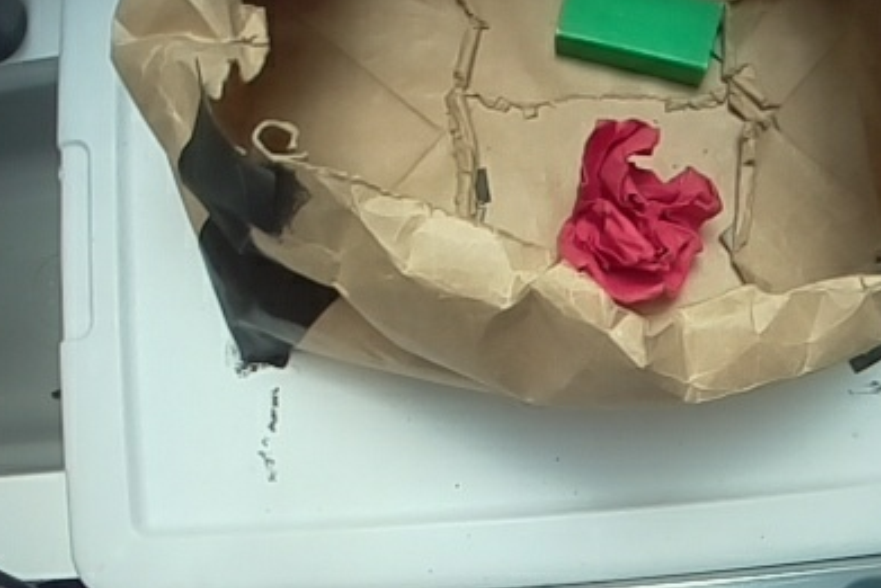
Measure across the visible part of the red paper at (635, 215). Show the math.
True size ~ 5.3 cm
Opposite edges: (577, 188), (703, 247)
Size in pixels = sqrt((703 - 577)**2 + (247 - 188)**2) = 139 px
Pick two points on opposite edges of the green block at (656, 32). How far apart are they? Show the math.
True size ~ 6.2 cm
Opposite edges: (559, 11), (716, 45)
Size in pixels = sqrt((716 - 559)**2 + (45 - 11)**2) = 161 px
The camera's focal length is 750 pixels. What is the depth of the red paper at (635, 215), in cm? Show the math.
Distance from the camera = focal length * true size / size in pixels = 750 * 5.3 / 139 = 28.6 cm
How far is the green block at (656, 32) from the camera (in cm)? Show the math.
Distance from the camera = focal length * true size / size in pixels = 750 * 6.2 / 161 = 28.9 cm
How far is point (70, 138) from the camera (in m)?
0.299
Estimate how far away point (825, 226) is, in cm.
28.7
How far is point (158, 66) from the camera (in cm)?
19.4
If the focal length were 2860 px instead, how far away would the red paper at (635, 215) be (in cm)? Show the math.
Distance from the camera = focal length * true size / size in pixels = 2860 * 5.3 / 139 = 109.1 cm
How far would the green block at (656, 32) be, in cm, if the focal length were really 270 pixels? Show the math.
Distance from the camera = focal length * true size / size in pixels = 270 * 6.2 / 161 = 10.4 cm
